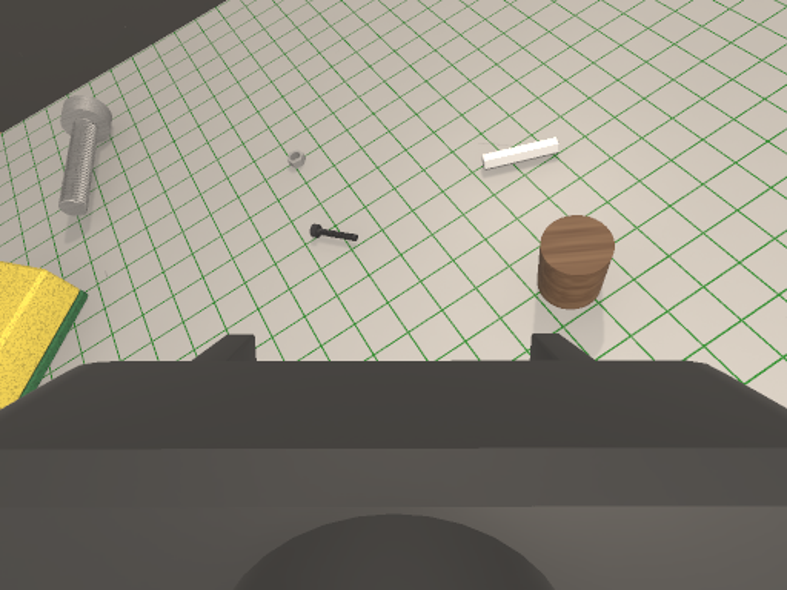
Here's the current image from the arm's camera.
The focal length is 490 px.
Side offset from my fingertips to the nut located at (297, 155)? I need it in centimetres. Looks like 6.0 centimetres to the left.
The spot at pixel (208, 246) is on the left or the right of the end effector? I'd say left.
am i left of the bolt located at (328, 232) no
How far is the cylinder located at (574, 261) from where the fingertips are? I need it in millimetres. 92 millimetres.
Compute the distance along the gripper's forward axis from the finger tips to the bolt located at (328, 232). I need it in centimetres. Around 12.2 centimetres forward.
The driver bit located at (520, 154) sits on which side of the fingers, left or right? Right, as far as I can tell.
